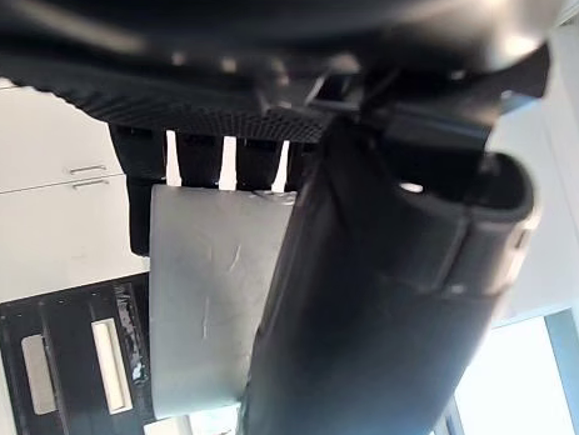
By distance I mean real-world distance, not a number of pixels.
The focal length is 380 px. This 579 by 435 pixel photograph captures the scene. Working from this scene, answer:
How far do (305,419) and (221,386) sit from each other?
46mm

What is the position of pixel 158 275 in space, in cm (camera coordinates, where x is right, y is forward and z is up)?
(-3.7, 10.5, -1.6)

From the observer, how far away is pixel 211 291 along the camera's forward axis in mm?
107

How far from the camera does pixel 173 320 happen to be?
4.08 inches

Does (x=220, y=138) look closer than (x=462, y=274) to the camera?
No

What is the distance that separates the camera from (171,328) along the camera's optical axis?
0.339ft

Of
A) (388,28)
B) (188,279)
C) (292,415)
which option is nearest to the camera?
(388,28)

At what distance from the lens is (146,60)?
0.165 feet

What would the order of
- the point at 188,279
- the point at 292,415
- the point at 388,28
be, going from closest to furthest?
the point at 388,28, the point at 292,415, the point at 188,279

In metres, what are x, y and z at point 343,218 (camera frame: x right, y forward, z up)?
(0.008, 0.058, 0.000)

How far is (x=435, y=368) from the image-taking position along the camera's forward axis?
2.48 inches

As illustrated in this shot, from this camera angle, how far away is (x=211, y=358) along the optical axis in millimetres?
106

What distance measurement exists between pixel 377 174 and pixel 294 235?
1.9 cm

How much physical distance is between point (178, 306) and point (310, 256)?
0.06 metres

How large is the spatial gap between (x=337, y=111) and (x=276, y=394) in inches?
2.08

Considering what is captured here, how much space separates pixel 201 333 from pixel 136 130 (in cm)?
5.8

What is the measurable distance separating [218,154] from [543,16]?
0.08 meters

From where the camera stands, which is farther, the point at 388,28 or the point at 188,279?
the point at 188,279

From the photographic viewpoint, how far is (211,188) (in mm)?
117

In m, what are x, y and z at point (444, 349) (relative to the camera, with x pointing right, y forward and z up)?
(0.024, 0.061, -0.021)

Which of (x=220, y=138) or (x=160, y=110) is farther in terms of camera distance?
(x=220, y=138)

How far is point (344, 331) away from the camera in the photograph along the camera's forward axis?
0.200 feet

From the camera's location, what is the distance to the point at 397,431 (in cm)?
6.9
